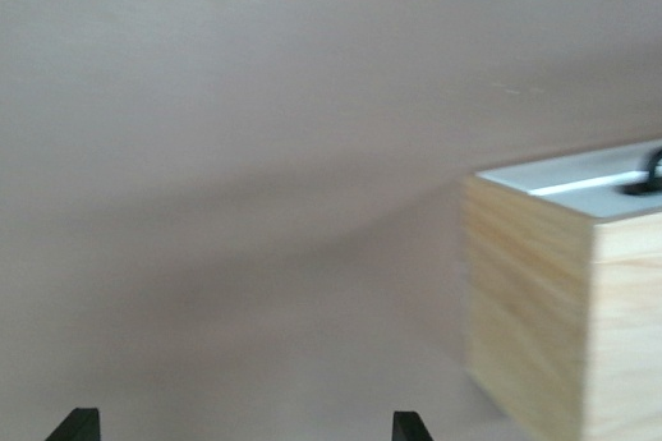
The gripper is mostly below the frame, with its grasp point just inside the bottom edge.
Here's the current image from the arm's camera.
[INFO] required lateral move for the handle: right
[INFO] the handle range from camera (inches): 15.9
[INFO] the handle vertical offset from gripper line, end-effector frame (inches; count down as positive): -3.2
